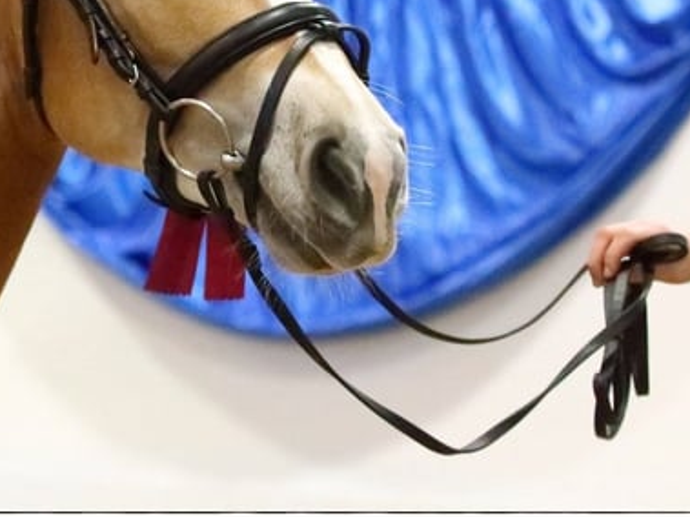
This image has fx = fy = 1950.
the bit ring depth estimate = 178 centimetres
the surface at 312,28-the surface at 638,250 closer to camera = the surface at 312,28
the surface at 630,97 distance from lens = 241 centimetres
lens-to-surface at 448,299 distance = 240 centimetres
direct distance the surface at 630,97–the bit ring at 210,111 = 83 centimetres
